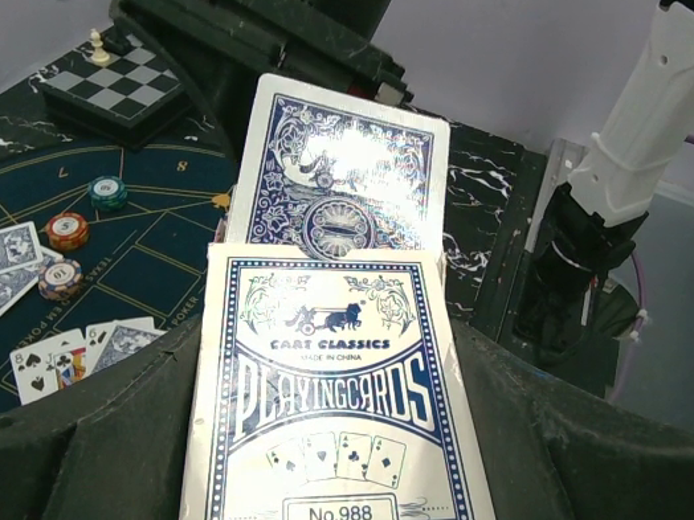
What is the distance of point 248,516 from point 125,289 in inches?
18.81

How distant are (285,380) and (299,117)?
0.273 ft

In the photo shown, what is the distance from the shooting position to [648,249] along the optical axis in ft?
2.28

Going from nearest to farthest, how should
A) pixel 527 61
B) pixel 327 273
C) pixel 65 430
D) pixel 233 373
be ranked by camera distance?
pixel 65 430 → pixel 233 373 → pixel 327 273 → pixel 527 61

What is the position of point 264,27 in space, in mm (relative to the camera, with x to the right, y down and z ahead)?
(-28, -78, 174)

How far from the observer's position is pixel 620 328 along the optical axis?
0.60 m

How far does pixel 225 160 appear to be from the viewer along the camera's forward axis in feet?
2.22

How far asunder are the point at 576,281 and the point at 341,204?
48.8cm

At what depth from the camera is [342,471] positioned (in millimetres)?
114

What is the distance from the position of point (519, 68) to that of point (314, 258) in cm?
71.5

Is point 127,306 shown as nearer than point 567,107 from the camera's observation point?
Yes

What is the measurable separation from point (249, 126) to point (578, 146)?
0.77 metres

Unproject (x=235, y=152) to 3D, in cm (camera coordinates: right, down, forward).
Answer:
(-3.8, -3.6, 17.6)

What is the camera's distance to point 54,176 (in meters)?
0.62

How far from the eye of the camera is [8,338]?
48.2 cm

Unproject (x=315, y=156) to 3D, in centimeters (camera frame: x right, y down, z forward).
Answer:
(-1.0, -3.2, 16.2)

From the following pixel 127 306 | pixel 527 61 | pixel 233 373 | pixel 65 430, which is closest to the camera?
pixel 65 430

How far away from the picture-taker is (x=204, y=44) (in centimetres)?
15.7

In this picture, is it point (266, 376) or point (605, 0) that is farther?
point (605, 0)

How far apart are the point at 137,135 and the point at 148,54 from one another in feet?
0.55

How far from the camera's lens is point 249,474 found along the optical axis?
0.366 feet

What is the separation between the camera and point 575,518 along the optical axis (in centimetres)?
7.2

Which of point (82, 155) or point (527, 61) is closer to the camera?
point (82, 155)
